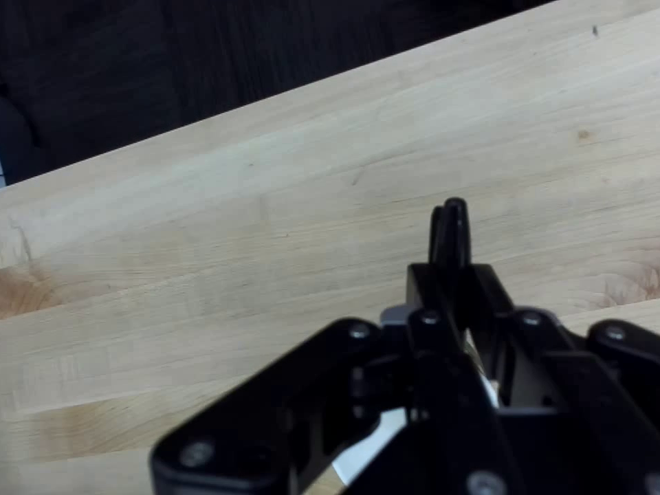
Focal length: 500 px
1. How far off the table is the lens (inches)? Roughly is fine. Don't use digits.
thirteen inches
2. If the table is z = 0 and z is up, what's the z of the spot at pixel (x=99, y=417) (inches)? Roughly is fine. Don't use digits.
zero inches
